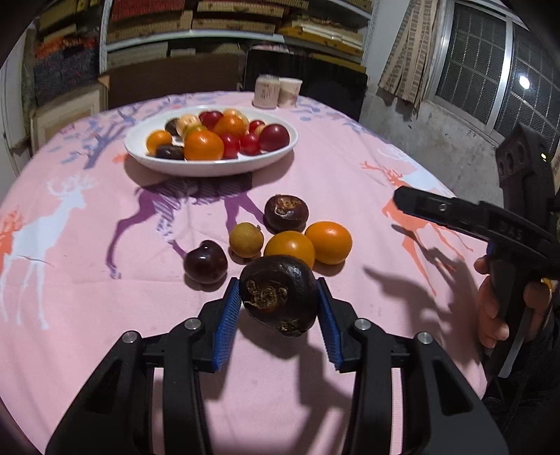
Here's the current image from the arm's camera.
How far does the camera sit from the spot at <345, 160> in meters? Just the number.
0.326

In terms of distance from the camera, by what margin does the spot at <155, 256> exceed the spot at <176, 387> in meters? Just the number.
0.110

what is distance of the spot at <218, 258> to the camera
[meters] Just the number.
0.143

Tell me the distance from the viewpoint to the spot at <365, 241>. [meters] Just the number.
0.203

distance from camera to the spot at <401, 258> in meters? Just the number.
0.192

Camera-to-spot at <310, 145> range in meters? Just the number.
0.352

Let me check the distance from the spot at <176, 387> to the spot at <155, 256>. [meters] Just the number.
0.133

